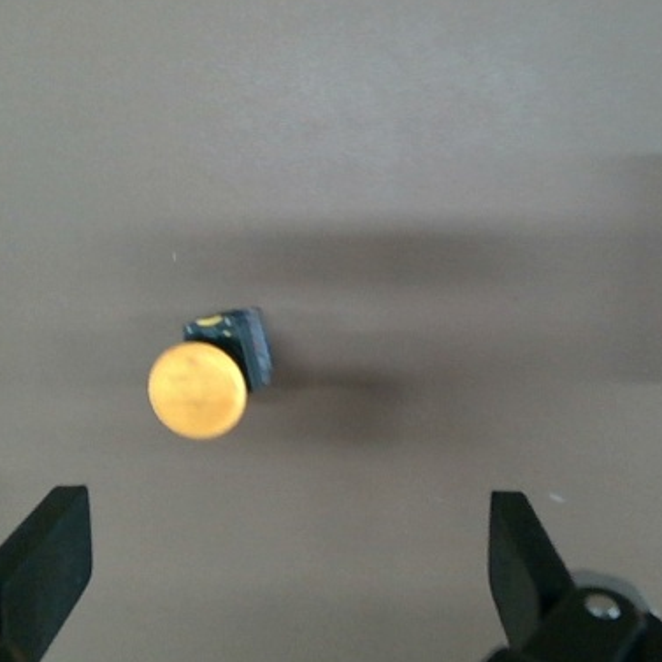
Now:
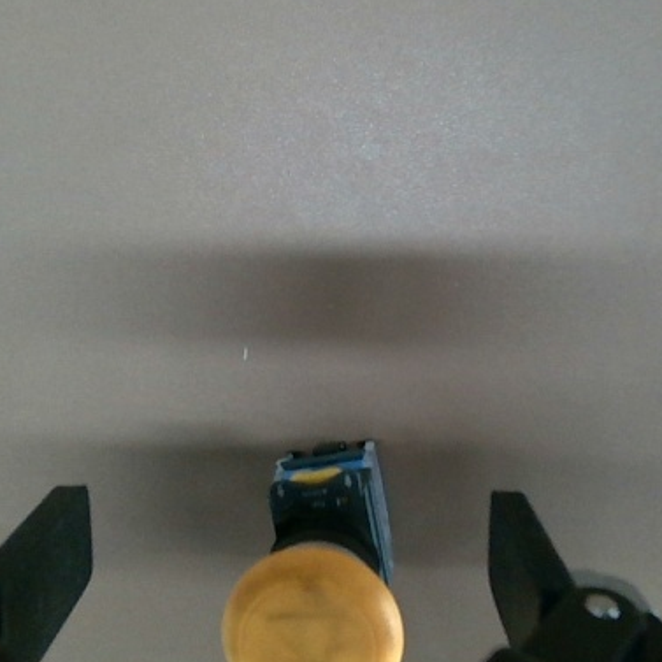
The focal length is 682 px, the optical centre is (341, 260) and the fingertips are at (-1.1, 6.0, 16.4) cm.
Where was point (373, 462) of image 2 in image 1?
[255, 318]
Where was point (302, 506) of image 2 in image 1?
[203, 339]
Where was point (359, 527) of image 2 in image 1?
[233, 347]
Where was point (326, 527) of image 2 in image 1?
[212, 343]
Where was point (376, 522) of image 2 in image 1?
[249, 347]
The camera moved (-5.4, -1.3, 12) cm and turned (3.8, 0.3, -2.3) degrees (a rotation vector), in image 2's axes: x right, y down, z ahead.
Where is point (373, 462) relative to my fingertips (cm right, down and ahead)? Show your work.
Match in image 1: (255, 318)
Lens distortion: small
Corrected for the turn = (255, 318) rotated by (-3.8, -0.3, 2.3) degrees = (247, 360)
Parallax in x = 247 - 373 = -126 px
Pixels from centre = 247 - 341 = -94 px
Depth = (focal length * move right - pixels from centre * move ahead) / parallax = (682 * (-5.4) - (-94) * 12) / (-126) = (-3682.8 - (-1128)) / (-126) = -2554.8 / (-126) = 20.3 cm
Right of the camera = (x - centre x) * depth / focal length = (373 - 341) * 20.3 / 682 = 1.0 cm
Down from the camera = (y - centre y) * depth / focal length = (462 - 260) * 20.3 / 682 = 6.0 cm
Offset = (right, down, depth) - fingertips = (1.0, 6.0, 20.3) - (-1.1, 6.0, 16.4) = (2.1, 0.0, 3.9) cm
Between the fingers? no
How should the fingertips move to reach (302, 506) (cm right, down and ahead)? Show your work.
Match in image 1: (203, 339)
Lens distortion: small
Corrected for the turn = (203, 339) rotated by (-3.8, -0.3, 2.3) degrees = (194, 380)
Parallax in y = 380 - 506 = -126 px
Pixels from centre = 380 - 260 = 120 px
Depth = (focal length * move down - pixels from centre * move ahead) / parallax = (682 * (-1.3) - 120 * 12) / (-126) = (-886.6 - 1440) / (-126) = -2326.6 / (-126) = 18.5 cm
Right of the camera = (x - centre x) * depth / focal length = (302 - 341) * 18.5 / 682 = -1.1 cm
Down from the camera = (y - centre y) * depth / focal length = (506 - 260) * 18.5 / 682 = 6.7 cm
Offset = (right, down, depth) - fingertips = (-1.1, 6.7, 18.5) - (-1.1, 6.0, 16.4) = (0.0, 0.7, 2.1) cm
Between the fingers? no
